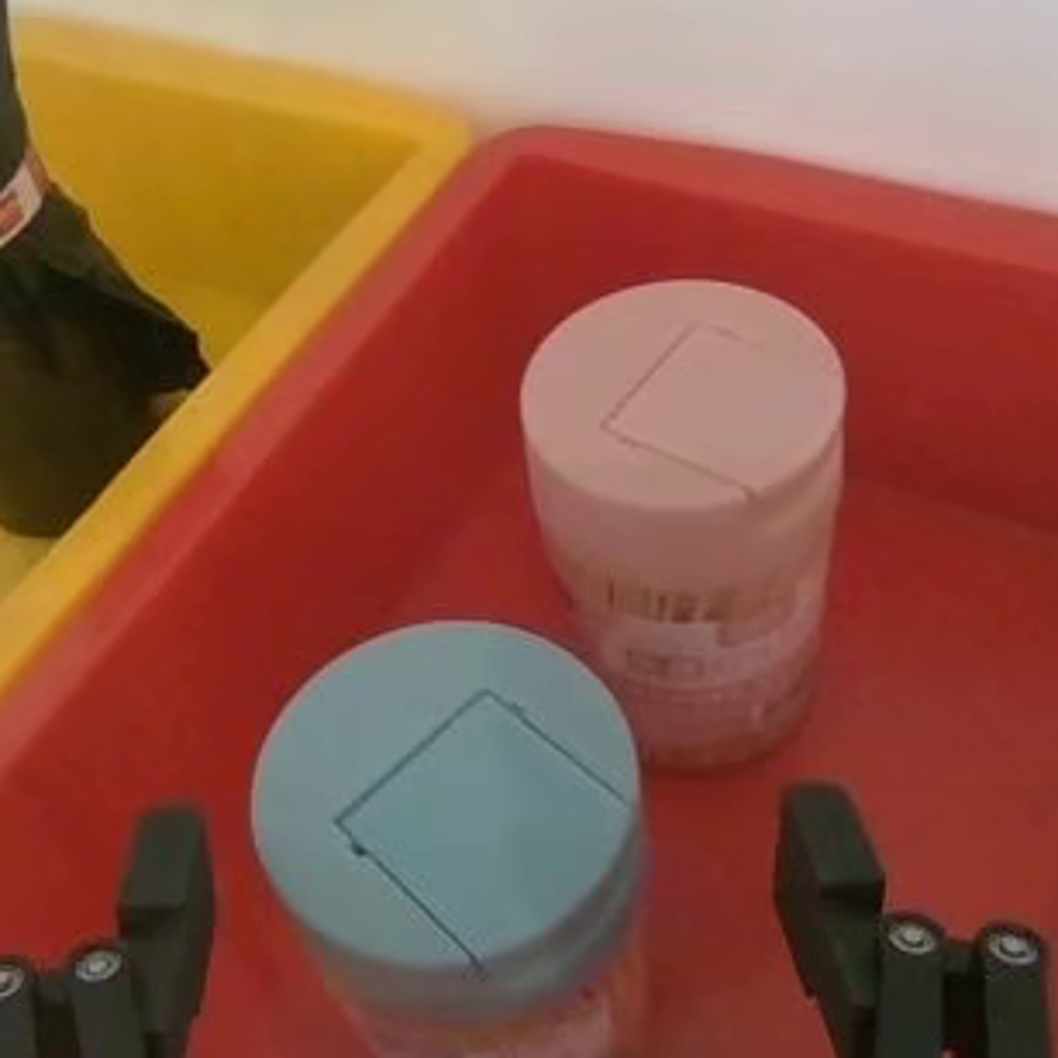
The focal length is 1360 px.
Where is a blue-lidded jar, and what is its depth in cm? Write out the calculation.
Location: (442, 818)
Opposite edges: (267, 868), (642, 868)
Size in the image = 642 − 267 = 375 px
Physical size ≈ 4.6 cm
Depth = focal length × physical size ÷ size in the image = 1360 × 4.6 ÷ 375 = 16.7 cm
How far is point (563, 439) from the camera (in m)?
0.206
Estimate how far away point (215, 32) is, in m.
0.329
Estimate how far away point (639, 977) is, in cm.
19.8
